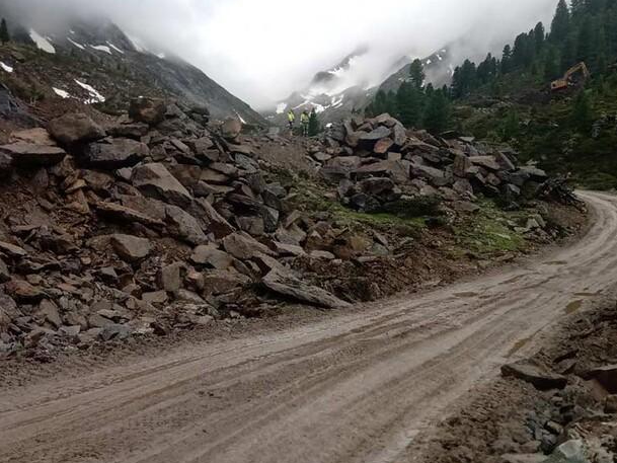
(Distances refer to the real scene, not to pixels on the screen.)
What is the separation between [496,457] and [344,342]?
198 inches

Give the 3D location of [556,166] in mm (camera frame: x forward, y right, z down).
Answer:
(74055, 32662, -8642)

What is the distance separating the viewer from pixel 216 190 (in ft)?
70.7

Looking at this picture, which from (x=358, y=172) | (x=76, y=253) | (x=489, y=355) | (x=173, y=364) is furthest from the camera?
(x=358, y=172)

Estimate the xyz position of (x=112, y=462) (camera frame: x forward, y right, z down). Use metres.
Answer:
(5.37, -2.11, 2.49)

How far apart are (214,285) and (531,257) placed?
1554 cm

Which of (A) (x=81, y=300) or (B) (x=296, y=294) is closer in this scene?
(A) (x=81, y=300)

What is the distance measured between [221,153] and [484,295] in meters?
13.3

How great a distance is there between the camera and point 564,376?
9.07 meters

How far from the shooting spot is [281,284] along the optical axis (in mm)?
15253

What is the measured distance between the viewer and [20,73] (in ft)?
165

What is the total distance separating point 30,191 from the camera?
1551 centimetres

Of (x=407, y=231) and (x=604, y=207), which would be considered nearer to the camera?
(x=407, y=231)

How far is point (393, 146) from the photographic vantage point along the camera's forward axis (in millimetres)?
37901

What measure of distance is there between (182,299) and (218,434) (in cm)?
792

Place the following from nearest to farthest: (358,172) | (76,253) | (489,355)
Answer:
(489,355)
(76,253)
(358,172)

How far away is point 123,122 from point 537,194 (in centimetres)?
2840

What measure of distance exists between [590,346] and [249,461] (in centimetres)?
797

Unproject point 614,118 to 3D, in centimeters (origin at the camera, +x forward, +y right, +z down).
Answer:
(8503, 4565, -1713)

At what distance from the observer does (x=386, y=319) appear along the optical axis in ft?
44.0

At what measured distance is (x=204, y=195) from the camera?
820 inches

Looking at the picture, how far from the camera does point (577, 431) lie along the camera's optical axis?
577cm

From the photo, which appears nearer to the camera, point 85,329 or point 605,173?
point 85,329
